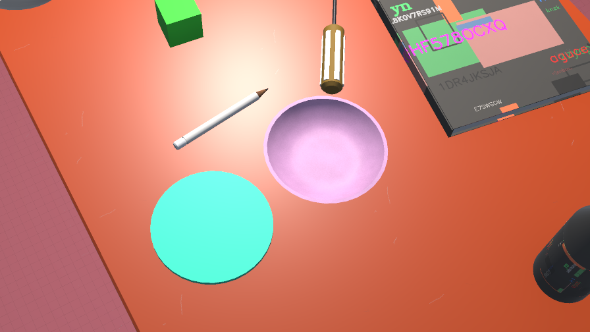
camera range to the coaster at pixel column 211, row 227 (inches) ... 23.3
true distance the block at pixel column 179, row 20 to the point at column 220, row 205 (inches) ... 6.9
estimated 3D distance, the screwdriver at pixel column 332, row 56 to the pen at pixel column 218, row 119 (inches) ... 4.7
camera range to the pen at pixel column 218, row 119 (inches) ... 25.1
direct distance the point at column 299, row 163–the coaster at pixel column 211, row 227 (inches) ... 3.7
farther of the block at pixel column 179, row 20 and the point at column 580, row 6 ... point at column 580, row 6
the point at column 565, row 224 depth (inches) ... 21.1
